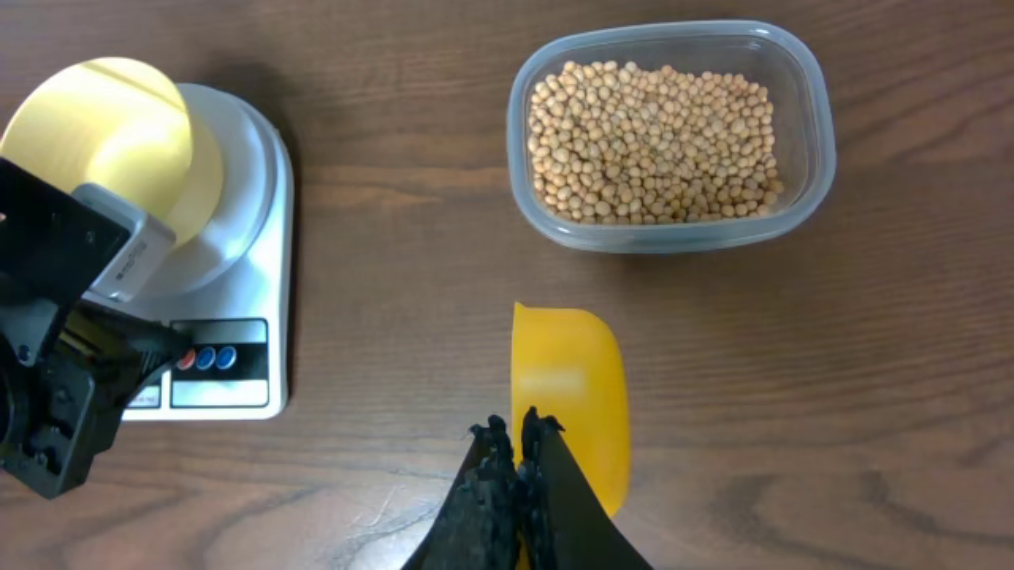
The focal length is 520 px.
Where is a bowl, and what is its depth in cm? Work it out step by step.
Pixel: (723, 46)
Opposite edges: (507, 149), (833, 126)
Apparent size = sqrt((833 - 507)^2 + (149 - 126)^2) = 327 px
Real size ≈ 16.1 cm
Distance = focal length * real size / apparent size = 520 * 16.1 / 327 = 25.6 cm
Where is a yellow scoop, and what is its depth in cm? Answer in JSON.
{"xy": [103, 129], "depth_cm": 31.1}
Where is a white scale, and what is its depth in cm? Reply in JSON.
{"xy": [216, 290], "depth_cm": 32.3}
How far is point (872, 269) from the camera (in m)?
0.308
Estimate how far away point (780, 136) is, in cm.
28.0
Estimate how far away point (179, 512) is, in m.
0.325
